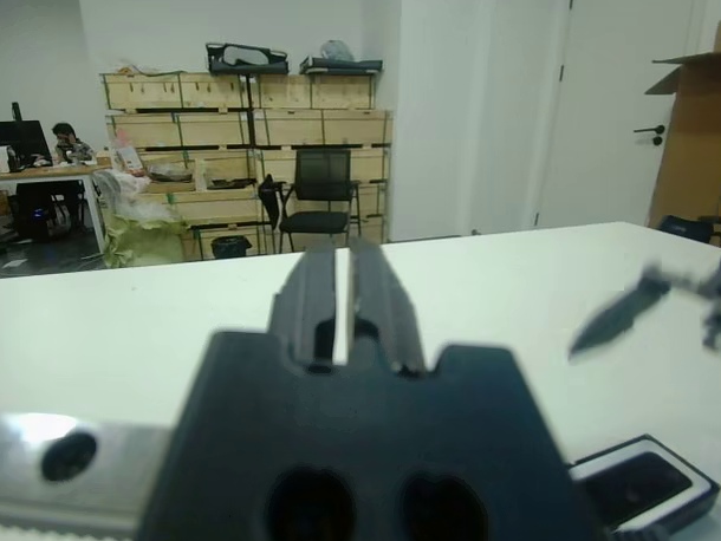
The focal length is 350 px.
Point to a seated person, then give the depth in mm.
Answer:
[65,144], 2821 mm

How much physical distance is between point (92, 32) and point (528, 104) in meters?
3.384

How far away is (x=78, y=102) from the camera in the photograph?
9.703ft

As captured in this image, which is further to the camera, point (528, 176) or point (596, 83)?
point (528, 176)

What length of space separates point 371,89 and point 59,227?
10.213 ft

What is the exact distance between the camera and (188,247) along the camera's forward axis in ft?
8.077

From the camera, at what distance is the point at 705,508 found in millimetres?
200

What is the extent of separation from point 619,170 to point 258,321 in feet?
8.732

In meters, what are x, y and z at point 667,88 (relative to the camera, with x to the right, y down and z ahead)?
(1.676, -0.999, 1.962)

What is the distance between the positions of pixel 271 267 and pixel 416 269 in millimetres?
253

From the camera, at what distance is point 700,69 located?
1.667m

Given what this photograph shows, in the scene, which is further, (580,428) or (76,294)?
(76,294)

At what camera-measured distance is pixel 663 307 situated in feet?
1.553

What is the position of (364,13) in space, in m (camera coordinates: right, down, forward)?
(0.032, -2.105, 2.867)

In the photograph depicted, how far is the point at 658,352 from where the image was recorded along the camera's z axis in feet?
1.232

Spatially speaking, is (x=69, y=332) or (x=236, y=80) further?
(x=236, y=80)

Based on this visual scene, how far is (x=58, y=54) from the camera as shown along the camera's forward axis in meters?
2.807

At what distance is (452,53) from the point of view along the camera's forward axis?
8.476 feet
